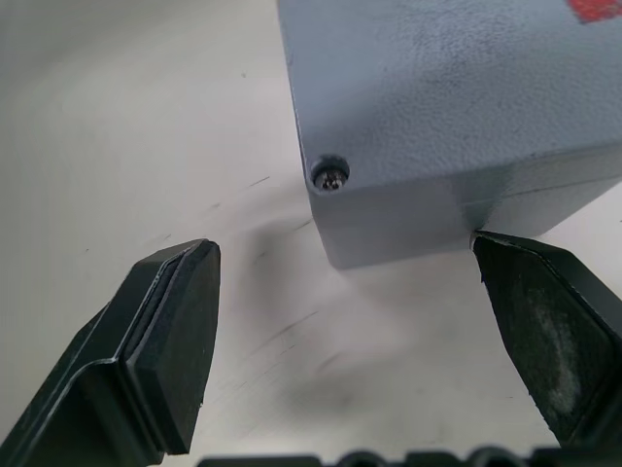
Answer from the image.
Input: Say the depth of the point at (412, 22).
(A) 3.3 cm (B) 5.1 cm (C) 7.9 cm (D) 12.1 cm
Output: (C) 7.9 cm
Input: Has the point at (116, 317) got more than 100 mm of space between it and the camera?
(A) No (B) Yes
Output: (A) No
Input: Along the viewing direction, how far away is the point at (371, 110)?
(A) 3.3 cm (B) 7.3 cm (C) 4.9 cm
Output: (B) 7.3 cm
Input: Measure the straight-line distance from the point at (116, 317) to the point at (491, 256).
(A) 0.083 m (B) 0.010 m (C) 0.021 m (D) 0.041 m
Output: (A) 0.083 m
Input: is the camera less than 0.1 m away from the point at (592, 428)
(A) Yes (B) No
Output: (A) Yes
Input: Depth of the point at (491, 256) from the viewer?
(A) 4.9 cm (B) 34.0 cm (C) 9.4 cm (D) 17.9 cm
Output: (C) 9.4 cm
